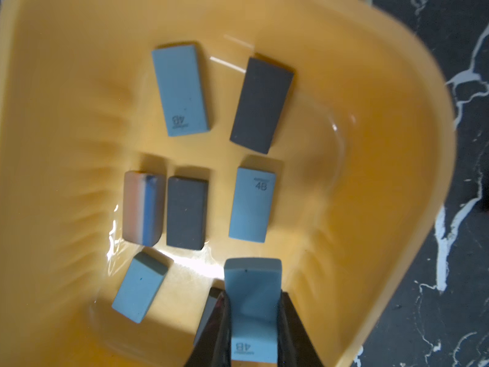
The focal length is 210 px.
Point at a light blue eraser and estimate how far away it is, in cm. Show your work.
Position in the image: (255, 182)
Edge pixels: (246, 240), (257, 170)
Apparent size = √((257 − 246)² + (240 − 170)²) = 71 px
Real size ≈ 4.4 cm
Depth = focal length × real size ÷ apparent size = 210 × 4.4 ÷ 71 = 13.0 cm
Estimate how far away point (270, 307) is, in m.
0.080
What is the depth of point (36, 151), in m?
0.085
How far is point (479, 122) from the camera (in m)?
0.130
